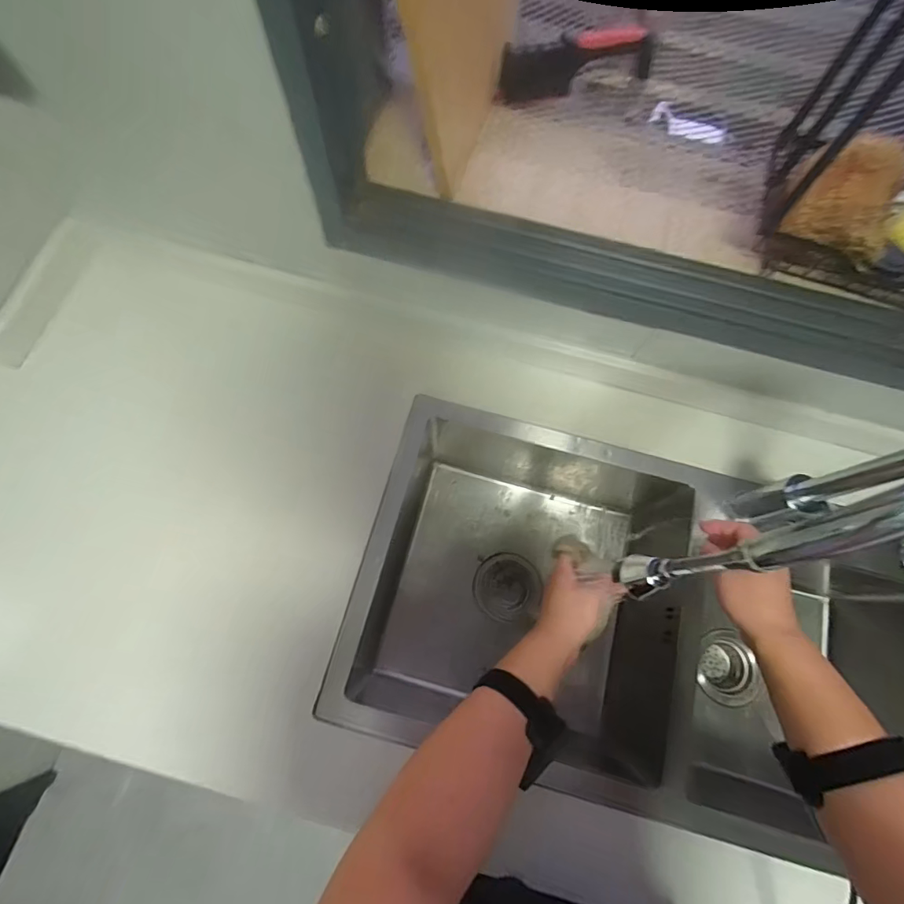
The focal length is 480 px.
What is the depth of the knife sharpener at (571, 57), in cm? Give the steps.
Edges: (498, 77), (655, 48)
Actual span ≈ 21.1 cm
Span in pixels = √((655 − 498)² + (77 − 48)²) = 160 px
Distance from the camera = focal length × actual span / span in pixels = 480 × 21.1 / 160 = 63.3 cm
